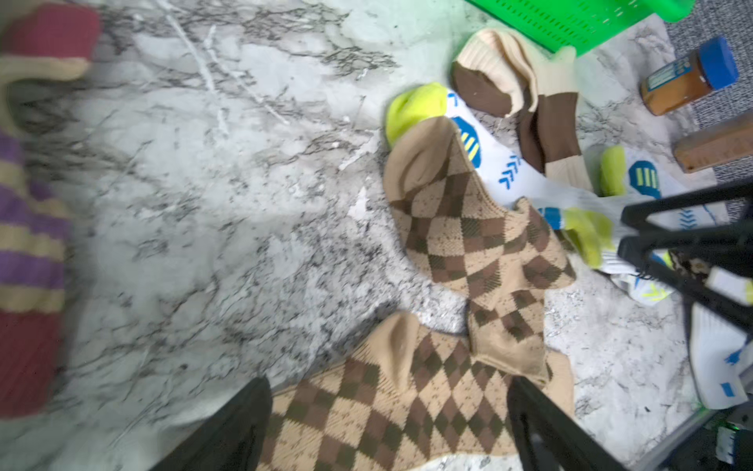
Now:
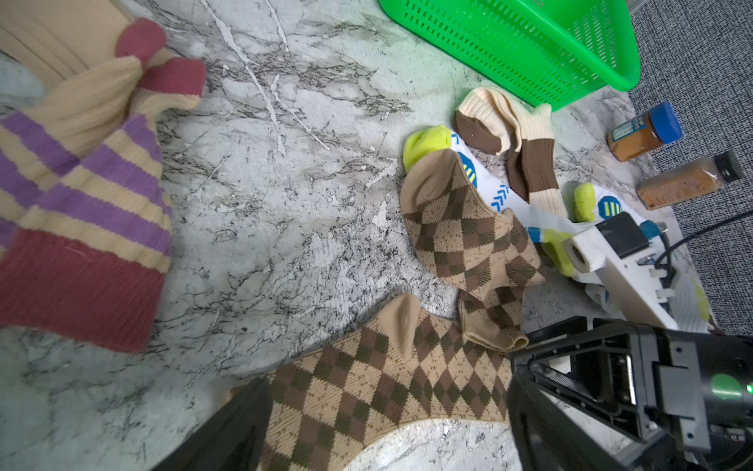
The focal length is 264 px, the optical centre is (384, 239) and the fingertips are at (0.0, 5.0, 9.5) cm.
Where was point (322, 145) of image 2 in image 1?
[279, 119]
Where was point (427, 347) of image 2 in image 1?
[427, 373]
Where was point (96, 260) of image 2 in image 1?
out of view
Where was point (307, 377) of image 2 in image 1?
[277, 420]
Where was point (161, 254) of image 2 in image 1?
[41, 289]
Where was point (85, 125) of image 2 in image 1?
out of view
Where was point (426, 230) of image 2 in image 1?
[418, 226]
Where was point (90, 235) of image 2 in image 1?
out of view
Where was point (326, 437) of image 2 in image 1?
out of view
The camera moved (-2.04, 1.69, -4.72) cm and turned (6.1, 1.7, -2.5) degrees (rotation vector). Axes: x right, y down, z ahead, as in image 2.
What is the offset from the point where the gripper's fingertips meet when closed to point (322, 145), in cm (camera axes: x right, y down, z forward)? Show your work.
Match in image 1: (279, 119)
Lens distortion: small
Without the rotation = (279, 119) rotated by (-6.1, -1.7, 2.5) degrees = (279, 146)
Disparity in x = 279 - 322 = -43 px
Pixels from centre = 279 - 384 = -105 px
Depth = (focal length * move right - pixels from centre * move ahead) / disparity = (264 * (-2.04) - (-105) * (-4.72)) / (-43) = (-538.56 - 495.6) / (-43) = -1034.16 / (-43) = 24.1 cm
Right of the camera ~ -5.7 cm
Down from the camera ~ -8.1 cm
From the fingertips = (right, down, depth) - fingertips = (-5.7, -8.1, 24.1) - (0.0, 5.0, 9.5) = (-5.7, -13.1, 14.6) cm
Is that point where the fingertips would close? no
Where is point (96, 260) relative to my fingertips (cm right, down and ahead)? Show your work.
Match in image 1: out of view, so can't triangulate
Depth ~ 13.0 cm
Right of the camera ~ -14.3 cm
Down from the camera ~ 0.9 cm
From the fingertips = (right, down, depth) - fingertips = (-14.3, 0.9, 13.0) - (0.0, 5.0, 9.5) = (-14.3, -4.1, 3.5) cm
Is that point where the fingertips would close? no
